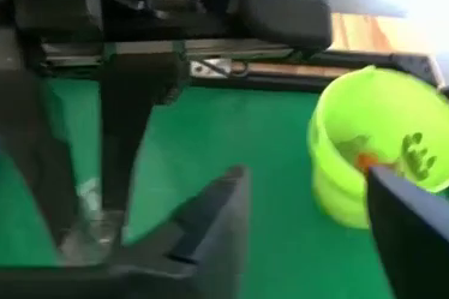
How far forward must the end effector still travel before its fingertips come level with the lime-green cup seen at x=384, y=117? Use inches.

13 in.

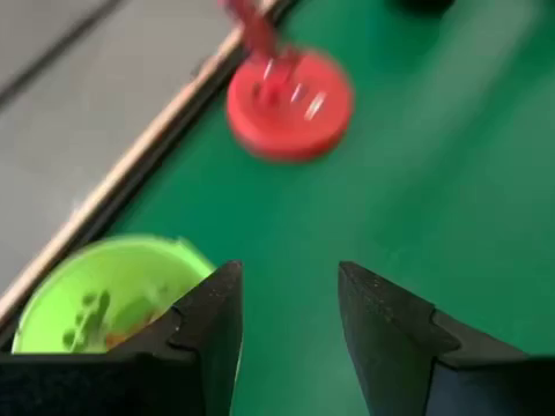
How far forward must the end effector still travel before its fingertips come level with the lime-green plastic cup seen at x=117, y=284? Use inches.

7 in.

